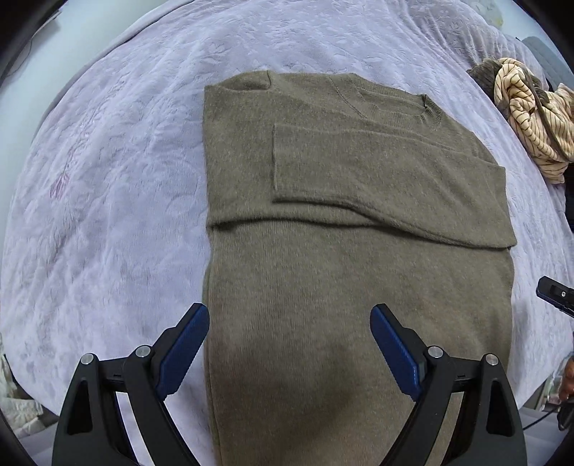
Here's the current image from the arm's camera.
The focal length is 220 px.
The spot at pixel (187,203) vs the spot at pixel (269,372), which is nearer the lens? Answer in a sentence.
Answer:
The spot at pixel (269,372) is in front.
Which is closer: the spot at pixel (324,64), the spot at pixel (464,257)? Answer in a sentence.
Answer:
The closer one is the spot at pixel (464,257).
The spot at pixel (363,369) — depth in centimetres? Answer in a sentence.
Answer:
The spot at pixel (363,369) sits about 15.5 cm away.
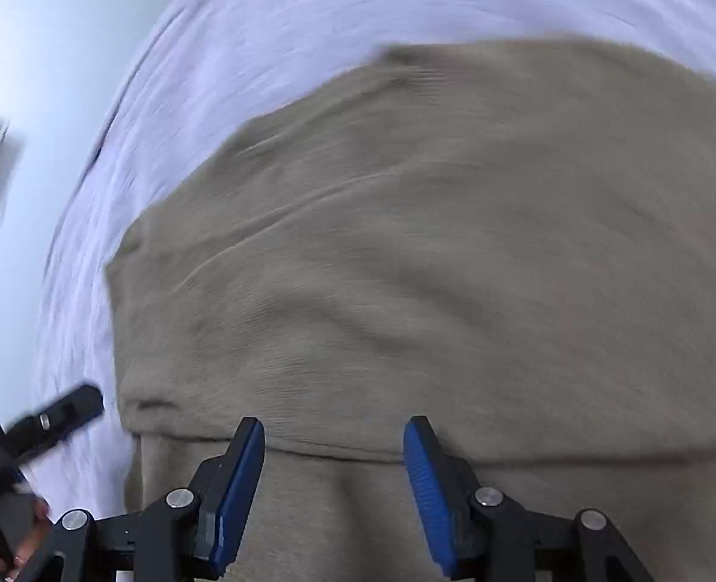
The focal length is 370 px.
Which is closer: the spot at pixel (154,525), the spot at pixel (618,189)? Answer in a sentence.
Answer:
The closer one is the spot at pixel (154,525).
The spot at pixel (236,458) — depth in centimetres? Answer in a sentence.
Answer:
The spot at pixel (236,458) sits about 8.7 cm away.
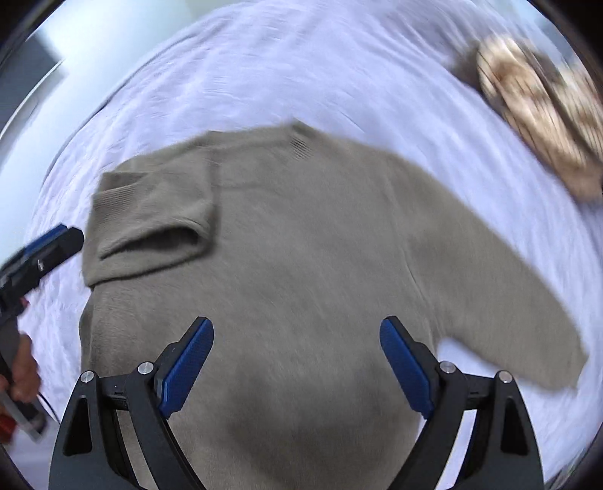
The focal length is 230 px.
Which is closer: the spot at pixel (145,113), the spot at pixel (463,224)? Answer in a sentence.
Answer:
The closer one is the spot at pixel (463,224).
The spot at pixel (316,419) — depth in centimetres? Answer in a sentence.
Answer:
The spot at pixel (316,419) sits about 14.8 cm away.
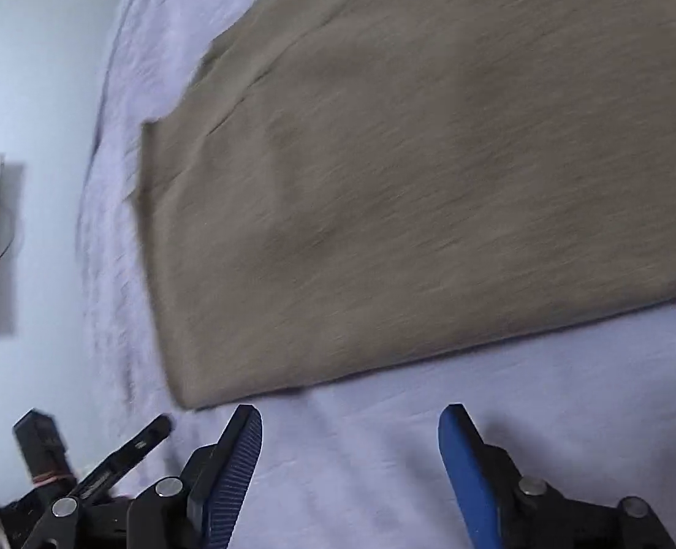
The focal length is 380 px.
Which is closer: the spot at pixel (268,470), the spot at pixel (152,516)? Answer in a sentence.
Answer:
The closer one is the spot at pixel (152,516).
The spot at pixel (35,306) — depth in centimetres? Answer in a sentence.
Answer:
The spot at pixel (35,306) sits about 103.8 cm away.
